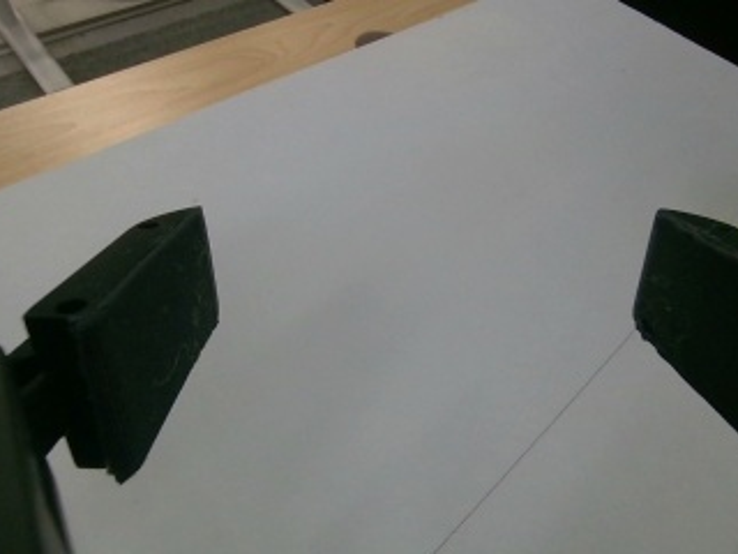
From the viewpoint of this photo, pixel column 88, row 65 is 1436 millimeters away.
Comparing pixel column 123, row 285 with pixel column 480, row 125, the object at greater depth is pixel column 480, row 125.
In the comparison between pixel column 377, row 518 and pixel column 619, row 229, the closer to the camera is pixel column 377, row 518.
